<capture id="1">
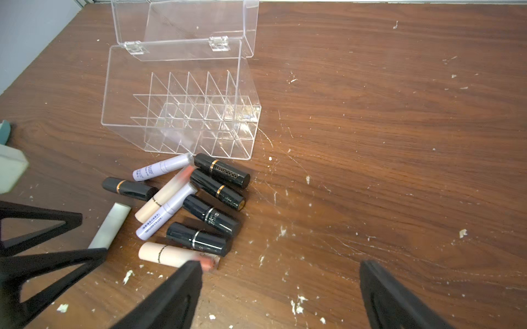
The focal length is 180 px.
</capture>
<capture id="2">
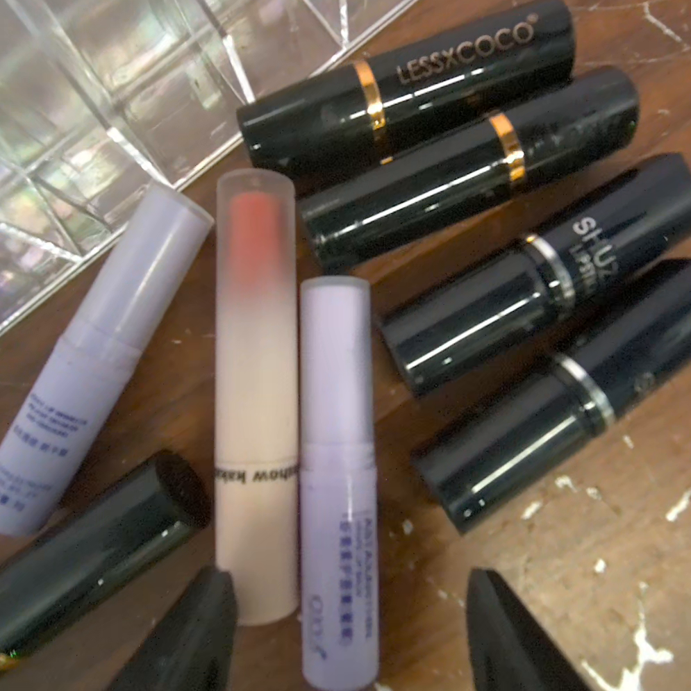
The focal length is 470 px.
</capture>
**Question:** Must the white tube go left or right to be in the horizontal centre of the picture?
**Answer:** Right

